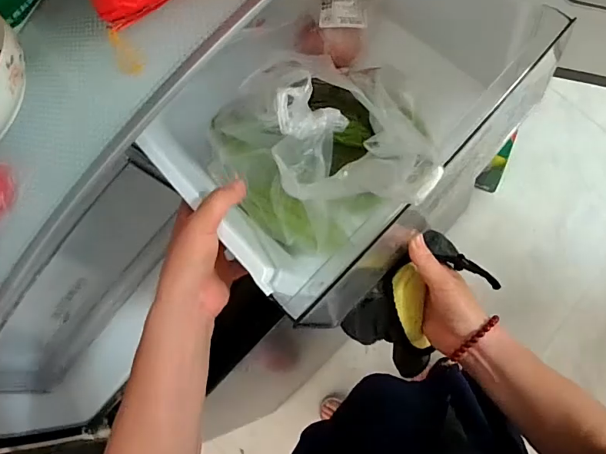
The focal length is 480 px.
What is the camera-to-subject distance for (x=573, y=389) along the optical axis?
1.204ft

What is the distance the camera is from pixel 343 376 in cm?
149.1

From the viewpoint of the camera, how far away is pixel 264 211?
0.514m

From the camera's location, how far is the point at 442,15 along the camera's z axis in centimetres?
48.9

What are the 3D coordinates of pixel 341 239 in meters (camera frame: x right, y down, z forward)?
(0.038, 0.013, 0.472)

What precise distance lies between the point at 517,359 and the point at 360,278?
17.6 cm

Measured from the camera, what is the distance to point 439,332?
45.9 cm

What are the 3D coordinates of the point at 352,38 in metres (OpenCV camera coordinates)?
(0.058, -0.223, 0.530)

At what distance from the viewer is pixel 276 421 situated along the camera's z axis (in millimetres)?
1390

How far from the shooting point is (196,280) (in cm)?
36.5

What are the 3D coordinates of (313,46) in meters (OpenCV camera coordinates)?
(0.011, -0.218, 0.544)

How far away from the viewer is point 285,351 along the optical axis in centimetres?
141.5

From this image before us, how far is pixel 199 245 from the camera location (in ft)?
1.212
